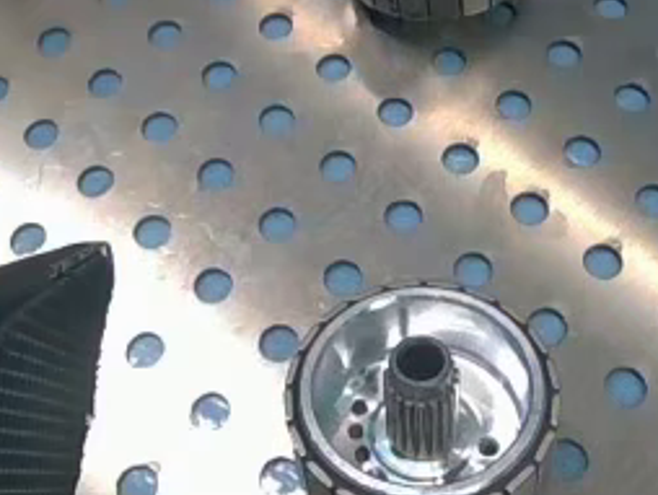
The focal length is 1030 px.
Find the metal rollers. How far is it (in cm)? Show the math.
Position in the image: (423, 431)
Endpoints: (291, 435), (553, 435)
Span in the image = 553 - 291 = 262 px
Physical span ≈ 3.7 cm
Depth = focal length × physical span / span in the image = 1030 × 3.7 / 262 = 14.5 cm
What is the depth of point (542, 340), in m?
0.182
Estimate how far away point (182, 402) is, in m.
0.178
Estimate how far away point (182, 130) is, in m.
0.207
